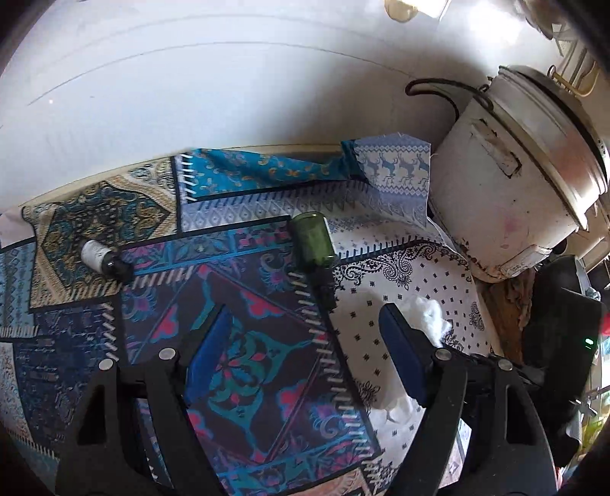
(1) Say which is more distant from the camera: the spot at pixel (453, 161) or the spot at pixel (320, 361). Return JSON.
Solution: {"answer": "spot at pixel (453, 161)"}
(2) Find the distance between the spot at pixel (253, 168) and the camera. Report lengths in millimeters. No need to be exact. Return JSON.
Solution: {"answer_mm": 234}
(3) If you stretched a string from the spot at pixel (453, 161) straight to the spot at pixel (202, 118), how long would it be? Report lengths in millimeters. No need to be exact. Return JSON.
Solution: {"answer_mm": 289}
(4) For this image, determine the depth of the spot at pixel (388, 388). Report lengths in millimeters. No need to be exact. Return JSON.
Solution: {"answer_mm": 186}
